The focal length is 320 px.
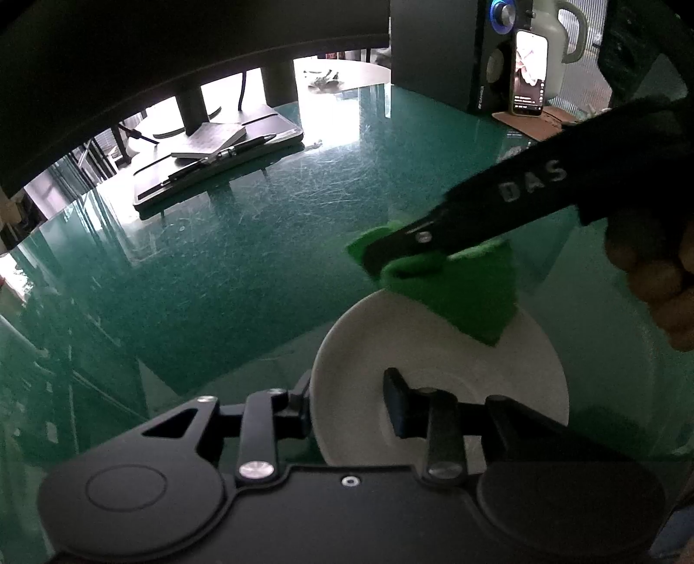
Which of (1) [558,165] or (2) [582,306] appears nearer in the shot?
(1) [558,165]

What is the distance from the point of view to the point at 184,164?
324 mm

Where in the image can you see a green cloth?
(477, 290)

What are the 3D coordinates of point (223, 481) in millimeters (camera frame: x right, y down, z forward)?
(-26, 37, 55)

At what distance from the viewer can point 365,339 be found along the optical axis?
134mm

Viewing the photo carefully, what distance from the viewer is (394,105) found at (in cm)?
43.0

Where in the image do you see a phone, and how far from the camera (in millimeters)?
(526, 73), 361 millimeters

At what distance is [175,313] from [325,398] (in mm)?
154

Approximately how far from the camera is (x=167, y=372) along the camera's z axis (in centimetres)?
18.3

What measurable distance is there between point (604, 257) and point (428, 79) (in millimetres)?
400

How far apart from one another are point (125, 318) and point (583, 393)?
33.6cm

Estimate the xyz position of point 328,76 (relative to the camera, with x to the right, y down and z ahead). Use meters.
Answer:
(-0.056, -0.524, 0.620)

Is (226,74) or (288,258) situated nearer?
(288,258)

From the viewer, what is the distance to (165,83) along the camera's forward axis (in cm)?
24.0

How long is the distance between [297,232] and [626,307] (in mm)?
285

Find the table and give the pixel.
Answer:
(238, 260)

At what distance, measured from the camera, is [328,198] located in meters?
0.28

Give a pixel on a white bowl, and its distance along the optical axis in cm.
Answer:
(438, 347), 14.1 cm

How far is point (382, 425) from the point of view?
0.415 feet

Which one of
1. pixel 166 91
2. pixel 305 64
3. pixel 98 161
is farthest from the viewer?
pixel 98 161

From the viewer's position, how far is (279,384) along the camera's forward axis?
17.8 centimetres
